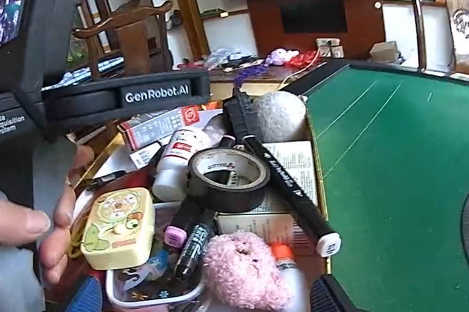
(1) Is the tape roll slimmer than 10 cm? (yes/no)
Solution: yes
(2) Which side of the orange cap near (284,252) is the small white bottle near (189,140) on in the image, left or right?
Solution: left
(3) Given the location of the orange cap near (284,252), what camera-frame translation (left/right, up/down, forward/back) would bring the tape roll near (226,198) to it?
Solution: 3.7 cm right, 3.5 cm down, 0.4 cm back
(4) Quick one: in the image, is the orange cap near (284,252) down or up from the small white bottle?
Solution: down
